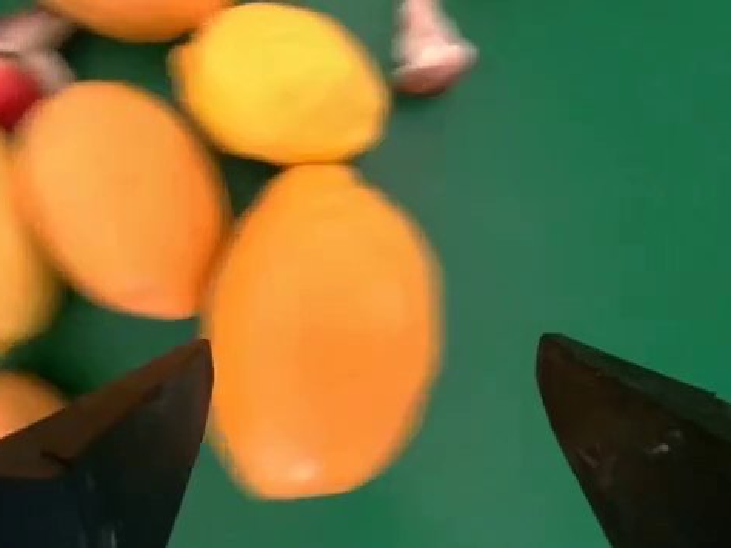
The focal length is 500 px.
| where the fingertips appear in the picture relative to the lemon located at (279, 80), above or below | Below. |
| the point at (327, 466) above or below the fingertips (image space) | Below. |
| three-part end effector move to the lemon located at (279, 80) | Left 2.5 cm, then up 5.9 cm, then forward 8.4 cm. |
